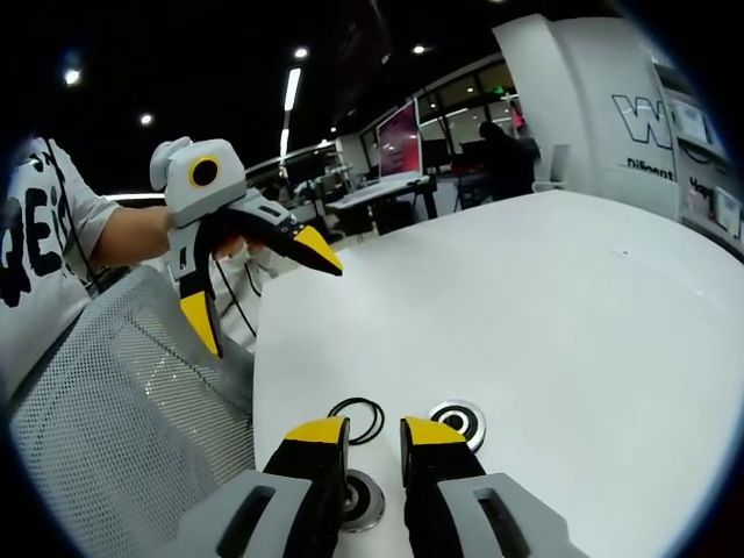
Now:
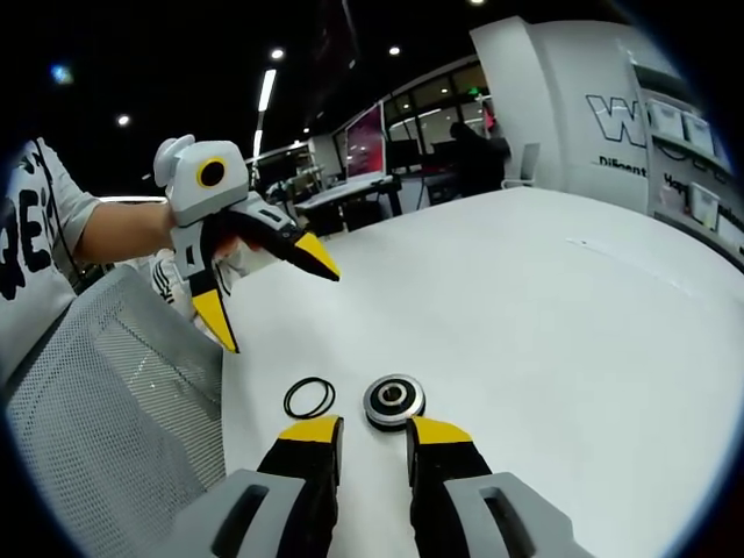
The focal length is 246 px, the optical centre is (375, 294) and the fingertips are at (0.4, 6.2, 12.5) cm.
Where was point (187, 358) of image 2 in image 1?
[212, 364]
